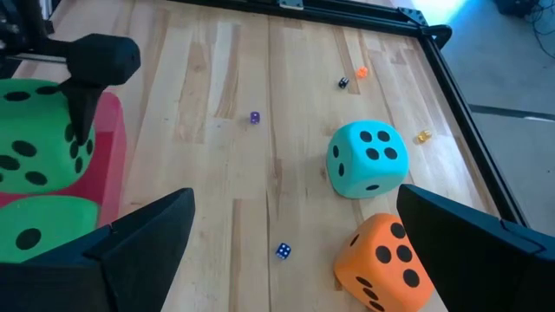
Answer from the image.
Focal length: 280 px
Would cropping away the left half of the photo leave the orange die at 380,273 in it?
yes

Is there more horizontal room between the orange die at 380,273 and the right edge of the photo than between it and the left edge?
no

